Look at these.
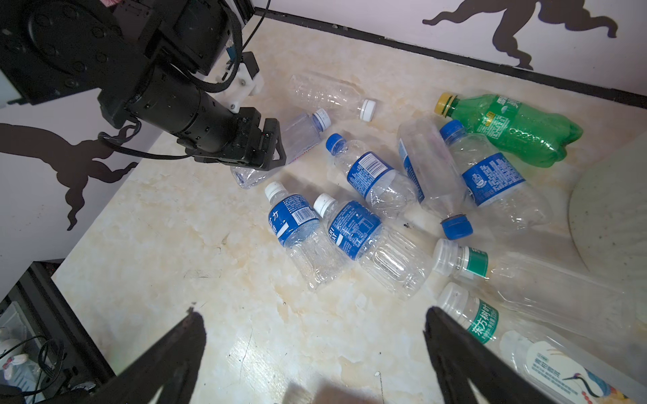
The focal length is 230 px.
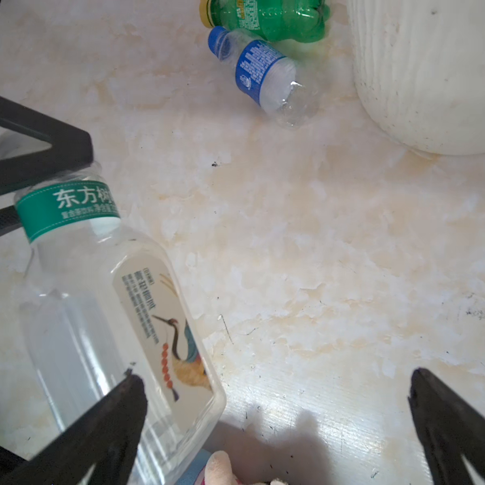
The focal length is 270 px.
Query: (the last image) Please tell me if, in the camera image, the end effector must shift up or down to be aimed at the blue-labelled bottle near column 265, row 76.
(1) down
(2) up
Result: (2) up
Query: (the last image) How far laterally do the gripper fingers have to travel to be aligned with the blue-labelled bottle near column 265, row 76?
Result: left: 0.8 centimetres
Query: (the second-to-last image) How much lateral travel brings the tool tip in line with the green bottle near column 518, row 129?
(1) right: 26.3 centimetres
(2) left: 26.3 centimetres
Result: (1) right: 26.3 centimetres
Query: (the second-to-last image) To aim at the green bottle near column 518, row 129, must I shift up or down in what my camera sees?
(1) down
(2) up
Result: (2) up
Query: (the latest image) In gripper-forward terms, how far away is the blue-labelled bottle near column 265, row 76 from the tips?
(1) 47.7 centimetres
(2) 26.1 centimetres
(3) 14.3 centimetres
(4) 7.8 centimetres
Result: (2) 26.1 centimetres
